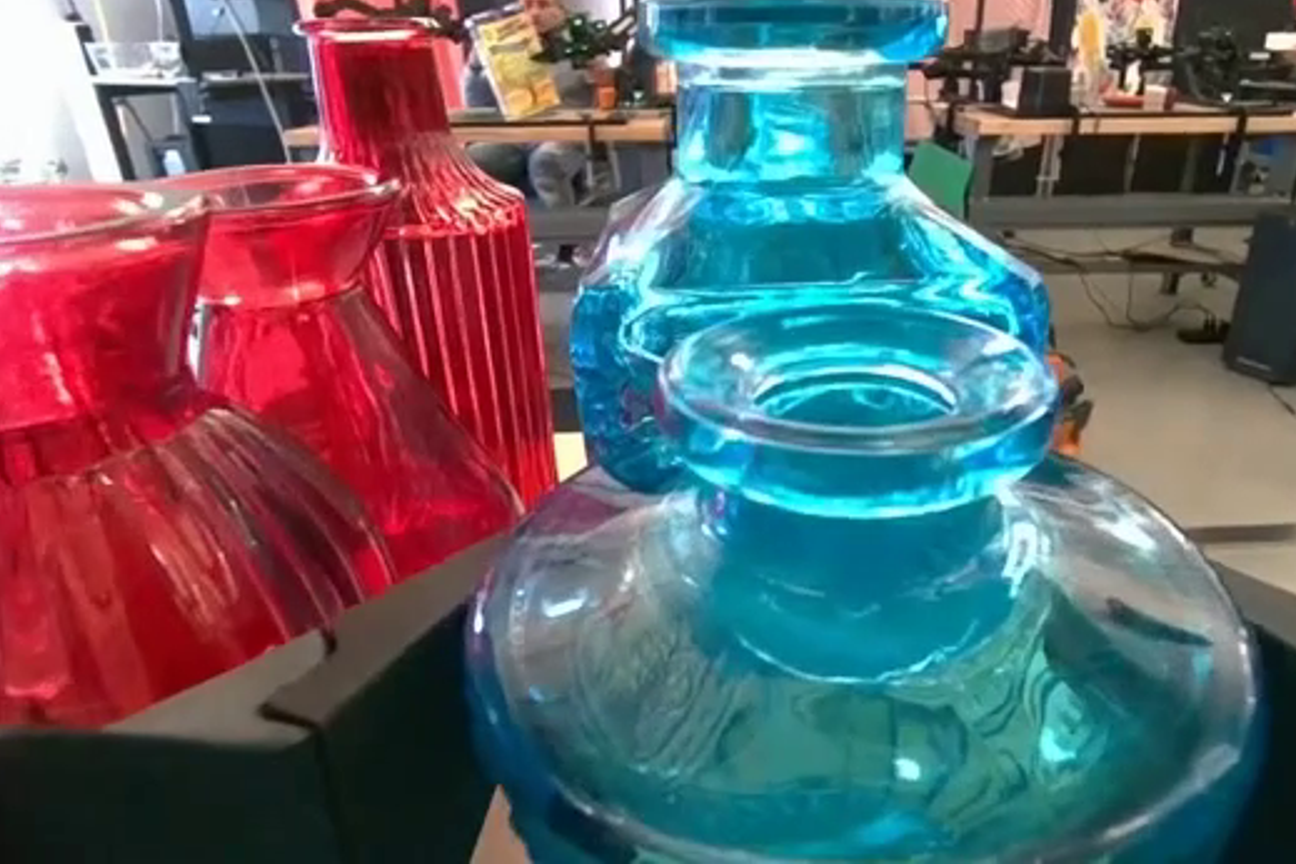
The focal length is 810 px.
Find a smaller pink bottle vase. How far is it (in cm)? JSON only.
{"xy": [300, 353], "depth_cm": 12.9}
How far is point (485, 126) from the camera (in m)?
2.68
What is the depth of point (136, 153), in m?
3.80
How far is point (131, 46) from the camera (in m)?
2.94
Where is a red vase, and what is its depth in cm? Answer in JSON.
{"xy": [455, 265], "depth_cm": 18.2}
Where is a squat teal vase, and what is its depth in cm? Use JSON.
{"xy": [877, 650], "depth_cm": 6.5}
